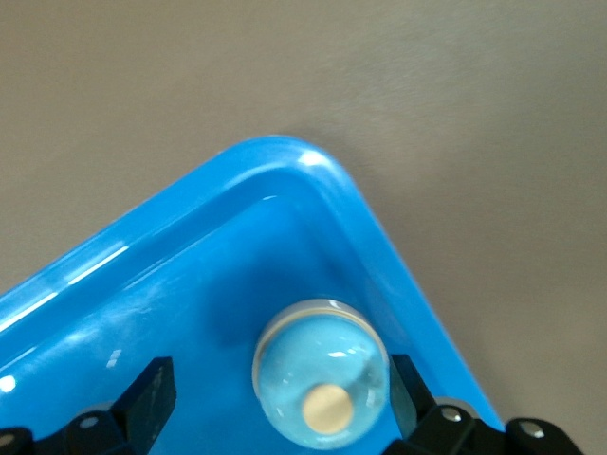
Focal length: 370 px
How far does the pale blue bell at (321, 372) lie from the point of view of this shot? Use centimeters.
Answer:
That's 14.2 centimeters.
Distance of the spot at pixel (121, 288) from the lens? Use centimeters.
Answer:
The spot at pixel (121, 288) sits about 17.6 centimeters away.
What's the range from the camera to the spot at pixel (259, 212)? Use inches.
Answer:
7.0 inches.
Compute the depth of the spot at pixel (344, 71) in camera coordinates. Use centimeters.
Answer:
It's about 17.7 centimeters away.
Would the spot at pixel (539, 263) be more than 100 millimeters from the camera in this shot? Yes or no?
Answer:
Yes
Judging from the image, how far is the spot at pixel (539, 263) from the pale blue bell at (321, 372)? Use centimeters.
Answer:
Approximately 13.1 centimeters.
